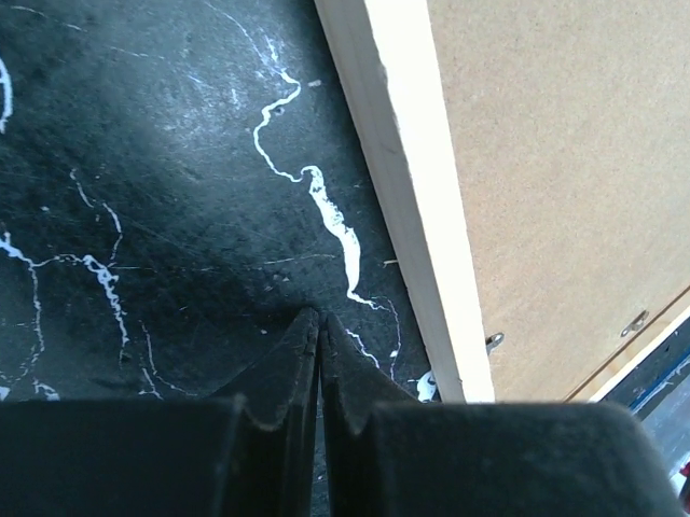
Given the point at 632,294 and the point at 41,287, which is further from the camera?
the point at 632,294

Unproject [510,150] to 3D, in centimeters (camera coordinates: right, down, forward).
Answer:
(5.6, -3.7, 16.1)

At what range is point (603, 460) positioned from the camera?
3.1cm

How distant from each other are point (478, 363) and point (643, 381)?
0.305 m

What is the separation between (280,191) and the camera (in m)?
0.122

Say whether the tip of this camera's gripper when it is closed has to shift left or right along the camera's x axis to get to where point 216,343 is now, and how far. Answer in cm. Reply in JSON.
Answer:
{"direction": "left", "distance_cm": 2.8}

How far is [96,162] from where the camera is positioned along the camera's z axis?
0.094 meters

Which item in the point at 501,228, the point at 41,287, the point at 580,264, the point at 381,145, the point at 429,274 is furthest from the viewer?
the point at 580,264

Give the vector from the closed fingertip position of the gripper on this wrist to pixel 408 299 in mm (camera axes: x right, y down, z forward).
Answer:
(32, -4, 24)

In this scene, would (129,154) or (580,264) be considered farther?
(580,264)

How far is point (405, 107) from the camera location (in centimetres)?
10.8

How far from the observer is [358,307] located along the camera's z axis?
161 millimetres

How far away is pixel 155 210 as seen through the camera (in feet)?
0.346

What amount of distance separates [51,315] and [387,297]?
0.104 meters

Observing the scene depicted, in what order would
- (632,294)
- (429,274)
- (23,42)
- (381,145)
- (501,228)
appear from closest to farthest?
(23,42)
(381,145)
(429,274)
(501,228)
(632,294)

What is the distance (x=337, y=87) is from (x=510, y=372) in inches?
7.35

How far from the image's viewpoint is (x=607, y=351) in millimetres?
315

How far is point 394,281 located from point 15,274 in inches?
4.39

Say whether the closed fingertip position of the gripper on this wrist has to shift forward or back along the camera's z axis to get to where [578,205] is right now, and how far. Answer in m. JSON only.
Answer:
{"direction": "forward", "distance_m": 0.054}

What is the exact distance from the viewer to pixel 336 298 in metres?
0.153

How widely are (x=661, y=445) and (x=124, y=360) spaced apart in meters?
0.699

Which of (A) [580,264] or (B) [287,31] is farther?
(A) [580,264]

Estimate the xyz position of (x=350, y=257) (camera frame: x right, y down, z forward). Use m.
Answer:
(0.002, 0.000, 0.147)

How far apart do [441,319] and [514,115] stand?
0.072 meters

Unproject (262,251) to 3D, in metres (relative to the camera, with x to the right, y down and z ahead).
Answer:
(-0.023, -0.002, 0.128)

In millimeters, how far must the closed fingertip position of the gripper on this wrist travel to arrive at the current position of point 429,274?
38

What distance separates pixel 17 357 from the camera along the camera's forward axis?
10.3 centimetres
